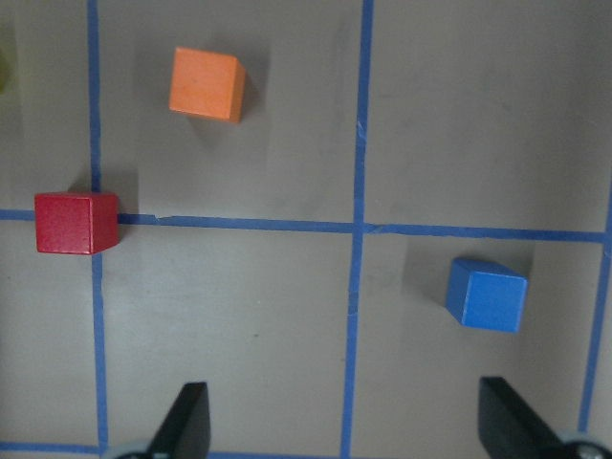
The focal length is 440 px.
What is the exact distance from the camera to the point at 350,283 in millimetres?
428

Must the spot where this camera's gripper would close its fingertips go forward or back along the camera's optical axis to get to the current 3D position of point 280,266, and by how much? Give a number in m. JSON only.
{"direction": "forward", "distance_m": 0.266}

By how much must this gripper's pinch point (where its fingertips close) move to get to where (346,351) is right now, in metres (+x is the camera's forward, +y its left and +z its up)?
(0.278, -0.026, -0.062)

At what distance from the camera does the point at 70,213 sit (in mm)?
370

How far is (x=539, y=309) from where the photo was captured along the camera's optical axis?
43.1cm

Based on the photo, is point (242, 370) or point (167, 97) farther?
point (242, 370)

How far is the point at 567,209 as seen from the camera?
0.417 metres

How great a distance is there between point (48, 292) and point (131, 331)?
0.290ft

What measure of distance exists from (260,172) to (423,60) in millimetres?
178

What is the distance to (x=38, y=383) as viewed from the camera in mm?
444

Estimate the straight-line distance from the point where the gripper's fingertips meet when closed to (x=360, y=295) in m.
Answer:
0.273

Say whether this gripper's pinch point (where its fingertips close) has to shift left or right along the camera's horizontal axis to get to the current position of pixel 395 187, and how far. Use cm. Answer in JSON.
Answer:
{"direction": "right", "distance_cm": 7.0}

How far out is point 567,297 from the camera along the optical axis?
1.407 ft

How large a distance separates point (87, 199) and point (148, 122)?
0.296ft

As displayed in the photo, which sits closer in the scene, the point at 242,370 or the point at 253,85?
the point at 253,85

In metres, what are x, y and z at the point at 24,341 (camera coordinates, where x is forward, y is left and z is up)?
(0.438, 0.281, -0.111)

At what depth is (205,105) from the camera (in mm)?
357

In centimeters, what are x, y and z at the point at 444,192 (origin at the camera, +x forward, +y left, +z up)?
(41.5, -12.7, 3.4)

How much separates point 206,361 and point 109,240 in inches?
5.87

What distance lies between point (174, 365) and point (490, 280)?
1.008 ft

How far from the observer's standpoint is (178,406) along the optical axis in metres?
0.128

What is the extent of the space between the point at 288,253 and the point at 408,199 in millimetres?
124

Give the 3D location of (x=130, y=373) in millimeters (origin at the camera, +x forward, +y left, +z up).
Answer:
(442, 176, -143)

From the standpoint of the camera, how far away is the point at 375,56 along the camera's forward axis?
0.398 m

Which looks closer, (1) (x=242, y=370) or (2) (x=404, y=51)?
(2) (x=404, y=51)
